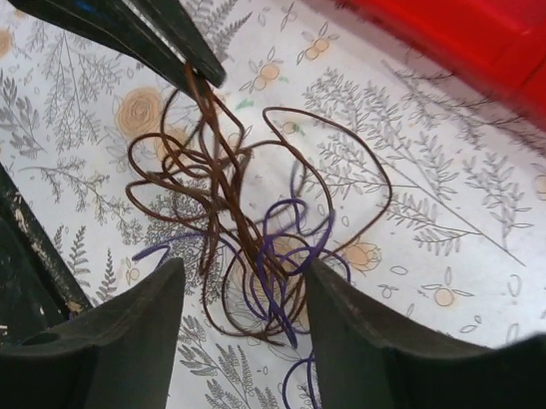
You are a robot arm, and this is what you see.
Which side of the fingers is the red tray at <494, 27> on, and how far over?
Best guess: 11 cm right.

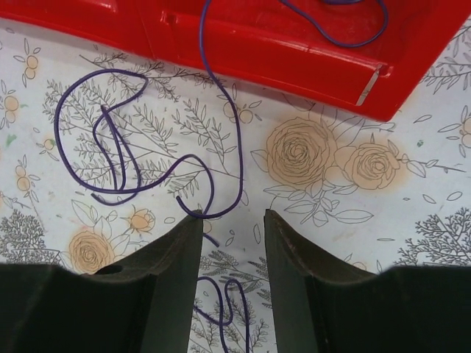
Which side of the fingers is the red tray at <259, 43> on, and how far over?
Best guess: 1 cm right.

